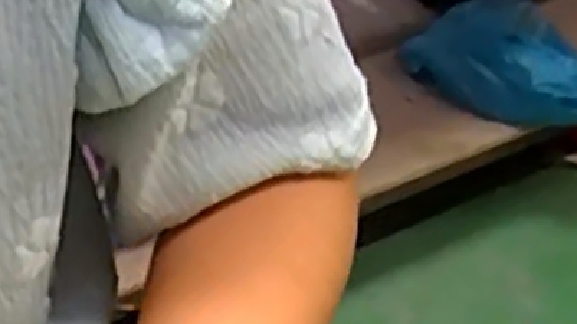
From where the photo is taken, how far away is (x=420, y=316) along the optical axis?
1251 mm

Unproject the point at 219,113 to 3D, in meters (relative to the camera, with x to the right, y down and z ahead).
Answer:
(-0.022, -0.016, 0.326)

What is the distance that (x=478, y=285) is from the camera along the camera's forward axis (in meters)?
1.285

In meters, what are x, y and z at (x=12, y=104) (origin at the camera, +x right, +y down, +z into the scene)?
(-0.070, -0.015, 0.262)

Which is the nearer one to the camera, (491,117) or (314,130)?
(314,130)

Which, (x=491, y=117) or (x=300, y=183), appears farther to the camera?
(x=491, y=117)

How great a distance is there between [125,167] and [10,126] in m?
0.054

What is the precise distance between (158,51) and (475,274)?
3.608 ft

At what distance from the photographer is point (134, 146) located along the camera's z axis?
306mm

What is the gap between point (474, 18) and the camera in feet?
4.238

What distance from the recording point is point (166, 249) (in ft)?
1.099

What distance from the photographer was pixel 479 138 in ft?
4.125

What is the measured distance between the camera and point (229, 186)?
0.335 meters

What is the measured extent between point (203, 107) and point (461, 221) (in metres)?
1.133

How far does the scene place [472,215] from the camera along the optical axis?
1429 millimetres

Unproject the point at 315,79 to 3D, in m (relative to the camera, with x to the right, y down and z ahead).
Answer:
(0.010, -0.028, 0.342)

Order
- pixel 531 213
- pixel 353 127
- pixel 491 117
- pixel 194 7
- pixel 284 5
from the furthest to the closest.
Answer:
pixel 531 213
pixel 491 117
pixel 353 127
pixel 284 5
pixel 194 7

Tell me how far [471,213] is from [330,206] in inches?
43.82

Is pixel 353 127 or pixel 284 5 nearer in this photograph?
pixel 284 5

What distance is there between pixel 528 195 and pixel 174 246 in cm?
120.9

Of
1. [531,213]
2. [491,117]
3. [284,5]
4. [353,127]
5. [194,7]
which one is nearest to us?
[194,7]

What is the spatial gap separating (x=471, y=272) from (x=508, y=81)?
26.2cm

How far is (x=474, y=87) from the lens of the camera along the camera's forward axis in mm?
1285
